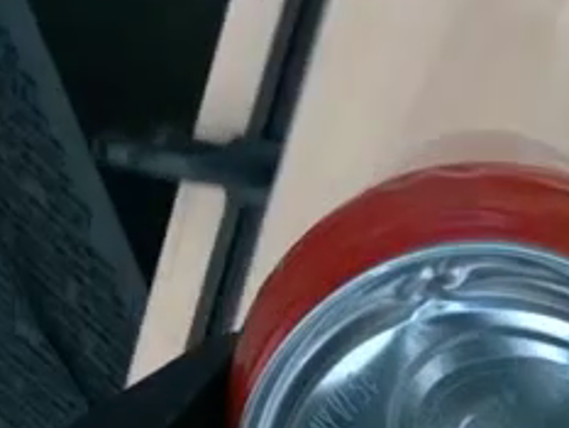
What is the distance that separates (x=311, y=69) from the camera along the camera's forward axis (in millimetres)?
257

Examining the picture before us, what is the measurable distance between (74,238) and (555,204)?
61.3 centimetres

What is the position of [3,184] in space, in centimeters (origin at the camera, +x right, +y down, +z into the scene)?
(-22.3, -2.3, 68.0)

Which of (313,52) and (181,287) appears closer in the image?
(313,52)

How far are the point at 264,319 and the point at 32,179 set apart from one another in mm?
616

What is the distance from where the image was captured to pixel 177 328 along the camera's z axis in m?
0.32

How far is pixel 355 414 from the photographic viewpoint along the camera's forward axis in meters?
0.08

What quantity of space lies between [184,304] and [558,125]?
0.16 m

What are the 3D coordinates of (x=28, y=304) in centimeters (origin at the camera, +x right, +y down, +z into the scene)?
(-20.7, 7.5, 68.7)

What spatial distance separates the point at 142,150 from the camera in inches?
11.40

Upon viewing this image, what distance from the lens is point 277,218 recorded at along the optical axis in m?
0.27

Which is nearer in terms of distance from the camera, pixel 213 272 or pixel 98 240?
pixel 213 272

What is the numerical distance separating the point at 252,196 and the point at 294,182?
2.8cm

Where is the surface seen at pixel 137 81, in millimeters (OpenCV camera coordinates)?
(-126, -116, 728)

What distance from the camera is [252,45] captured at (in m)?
0.30

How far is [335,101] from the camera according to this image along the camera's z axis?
0.25m

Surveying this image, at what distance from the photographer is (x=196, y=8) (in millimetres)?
872

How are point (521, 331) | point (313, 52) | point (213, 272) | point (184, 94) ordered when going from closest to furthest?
point (521, 331) → point (313, 52) → point (213, 272) → point (184, 94)

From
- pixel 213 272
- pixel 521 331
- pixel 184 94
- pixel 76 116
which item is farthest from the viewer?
pixel 184 94

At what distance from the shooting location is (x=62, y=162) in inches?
25.99

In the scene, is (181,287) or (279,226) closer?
(279,226)
